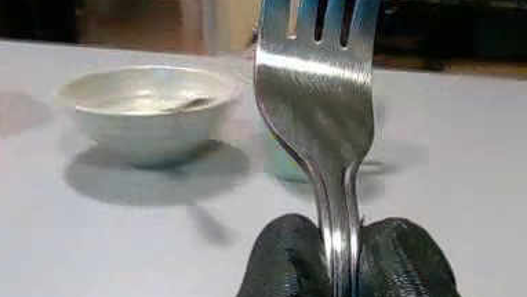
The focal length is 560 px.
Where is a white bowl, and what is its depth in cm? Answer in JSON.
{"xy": [145, 96], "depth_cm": 55.0}
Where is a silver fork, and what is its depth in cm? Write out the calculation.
Position in the image: (311, 78)
Edges: (257, 96), (371, 107)
Apparent span = √((371 - 257)² + (107 - 96)²) = 115 px
Physical span ≈ 2.4 cm
Depth = focal length · physical span / apparent span = 560 · 2.4 / 115 = 11.7 cm
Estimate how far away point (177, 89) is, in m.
0.553
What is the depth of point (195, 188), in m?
0.451
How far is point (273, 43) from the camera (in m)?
0.119
